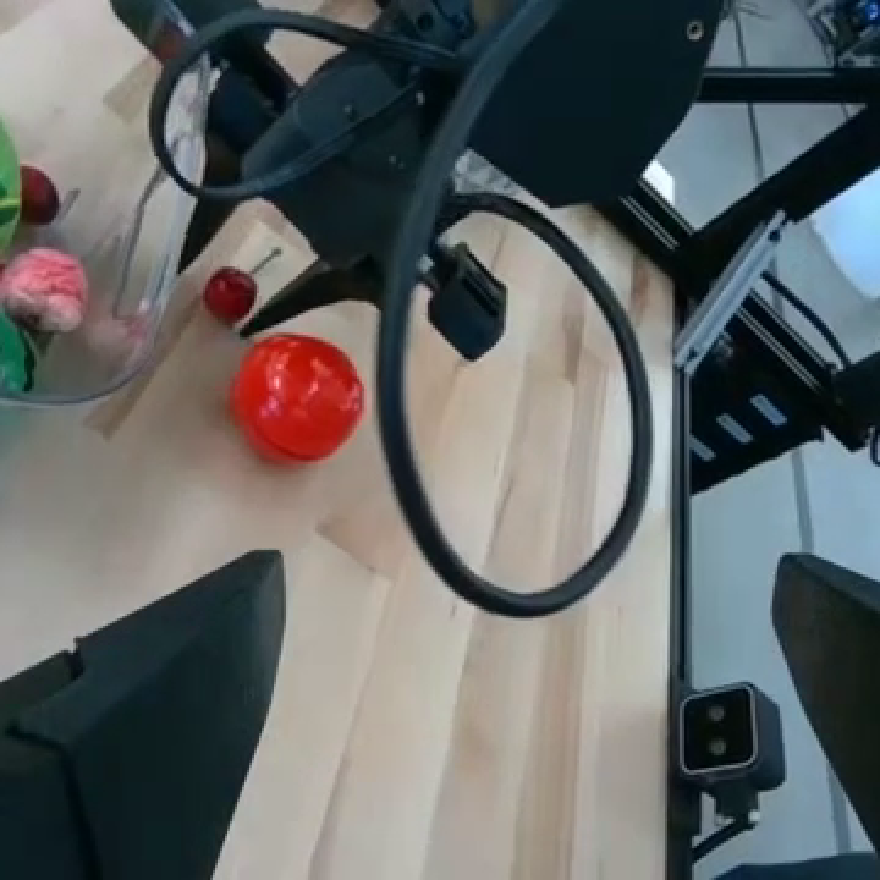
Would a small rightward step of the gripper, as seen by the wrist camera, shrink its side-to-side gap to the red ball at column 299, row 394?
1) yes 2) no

2) no

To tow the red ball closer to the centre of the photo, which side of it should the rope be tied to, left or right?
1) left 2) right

2) right

